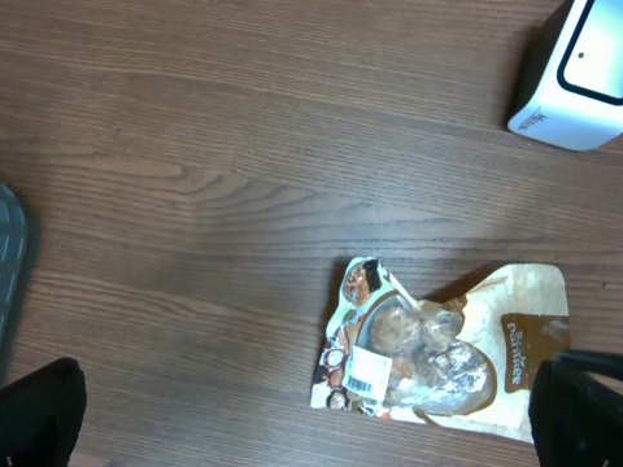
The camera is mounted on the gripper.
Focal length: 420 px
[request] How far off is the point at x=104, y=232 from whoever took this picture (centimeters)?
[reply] approx. 40.0 cm
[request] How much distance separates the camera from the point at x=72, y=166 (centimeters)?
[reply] approx. 40.2 cm
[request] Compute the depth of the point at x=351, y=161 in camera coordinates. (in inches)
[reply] approx. 16.4 in
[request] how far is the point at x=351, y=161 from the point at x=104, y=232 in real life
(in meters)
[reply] approx. 0.248 m
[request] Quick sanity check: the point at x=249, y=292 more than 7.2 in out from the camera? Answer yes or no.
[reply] yes
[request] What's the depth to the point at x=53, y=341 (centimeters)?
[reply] approx. 39.1 cm
